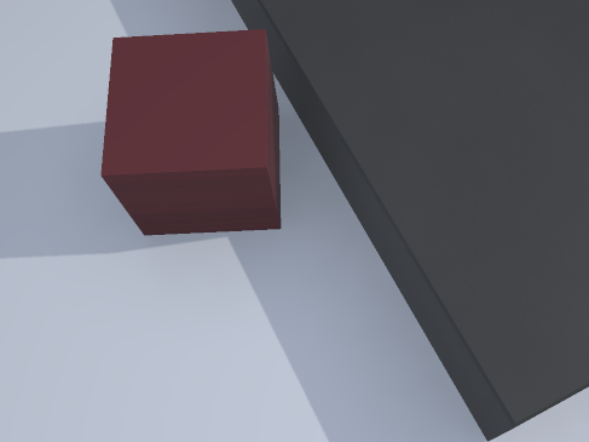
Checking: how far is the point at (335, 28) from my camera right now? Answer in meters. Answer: About 0.220 meters.
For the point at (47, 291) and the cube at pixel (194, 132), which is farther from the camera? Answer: The point at (47, 291).
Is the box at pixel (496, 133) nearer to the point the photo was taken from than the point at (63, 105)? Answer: Yes.
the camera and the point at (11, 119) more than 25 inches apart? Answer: No.
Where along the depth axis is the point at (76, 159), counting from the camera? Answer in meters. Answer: About 0.251 meters.
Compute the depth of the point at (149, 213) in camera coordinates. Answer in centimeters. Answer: About 22.1 centimeters.
